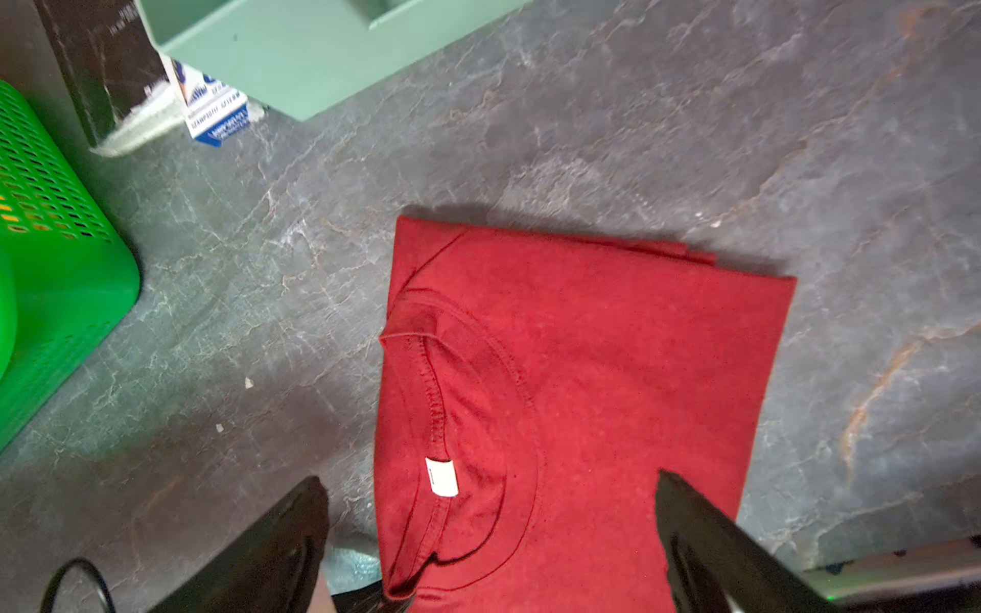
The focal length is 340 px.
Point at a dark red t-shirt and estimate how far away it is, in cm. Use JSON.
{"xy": [580, 358], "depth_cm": 21.5}
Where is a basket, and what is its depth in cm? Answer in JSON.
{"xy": [87, 271], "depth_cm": 23.5}
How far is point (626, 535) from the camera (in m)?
0.228
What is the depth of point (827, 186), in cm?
18.5
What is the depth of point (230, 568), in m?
0.065
